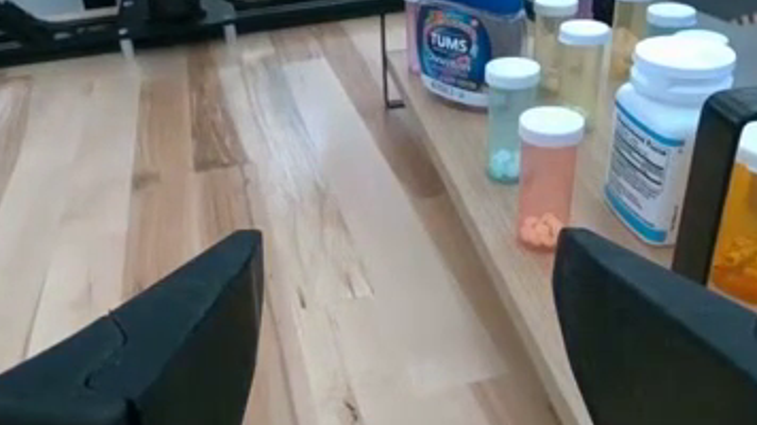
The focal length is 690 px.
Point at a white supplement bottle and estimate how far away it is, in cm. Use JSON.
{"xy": [683, 66], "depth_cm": 27.3}
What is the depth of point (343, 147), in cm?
50.4
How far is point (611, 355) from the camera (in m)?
0.09
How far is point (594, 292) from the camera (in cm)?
9.0
